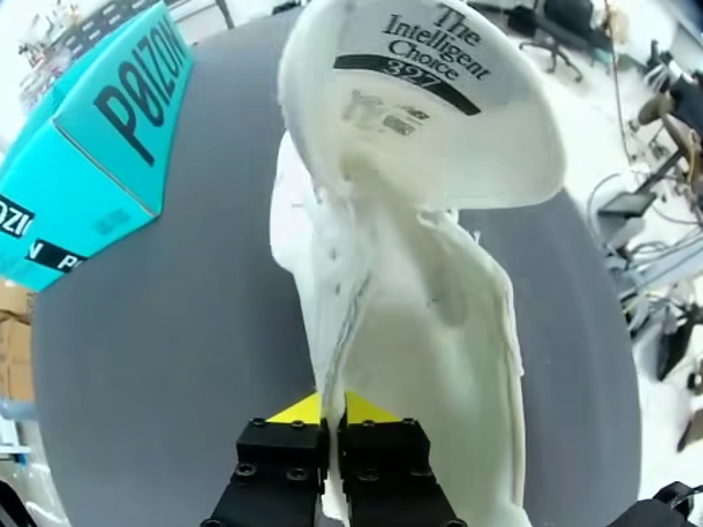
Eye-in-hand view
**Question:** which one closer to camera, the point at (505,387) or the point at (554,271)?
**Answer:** the point at (505,387)

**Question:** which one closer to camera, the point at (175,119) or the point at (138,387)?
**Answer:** the point at (138,387)

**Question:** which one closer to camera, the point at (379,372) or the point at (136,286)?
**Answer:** the point at (379,372)

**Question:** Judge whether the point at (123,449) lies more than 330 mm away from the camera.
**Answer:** no

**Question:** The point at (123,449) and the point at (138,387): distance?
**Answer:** ~71 mm

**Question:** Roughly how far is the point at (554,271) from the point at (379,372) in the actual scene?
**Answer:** ~166 mm

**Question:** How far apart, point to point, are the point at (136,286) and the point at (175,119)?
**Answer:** ~232 mm

